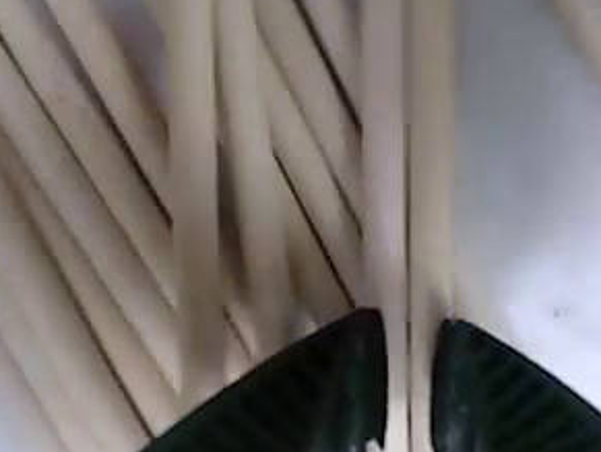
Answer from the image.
depth from camera for the spot at (273, 296) -> 5.2 inches
Under 10 inches from the camera, the spot at (399, 172)? -> yes
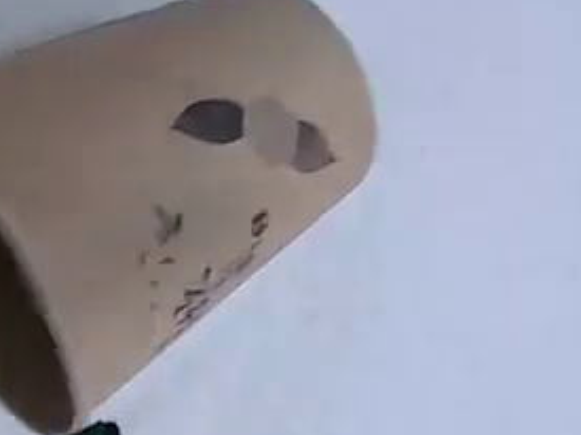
depth from camera for the spot at (563, 197) -> 11.3 inches
Under 20 inches from the camera, the spot at (60, 32)? -> yes
